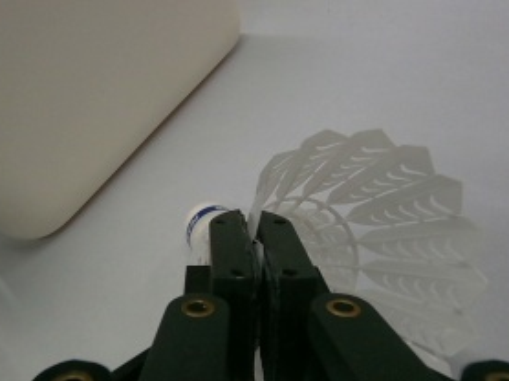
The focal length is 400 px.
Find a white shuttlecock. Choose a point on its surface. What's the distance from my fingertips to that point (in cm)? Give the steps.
Where the fingertips would meet: pixel (244, 242), depth ≈ 11.2 cm
White shuttlecock: pixel (363, 196), depth ≈ 15.0 cm
Ahead = object depth − fingertip depth = 15.0 − 11.2 = 3.8 cm
Right of the fingertips ≈ 4.8 cm
Down from the fingertips ≈ -1.5 cm
Distance = √(ahead² + right² + down²) = √(3.8² + 4.8² + (-1.5)²) = 6.3 cm
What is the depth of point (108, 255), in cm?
22.6
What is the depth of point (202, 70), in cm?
29.3
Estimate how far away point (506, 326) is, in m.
0.124
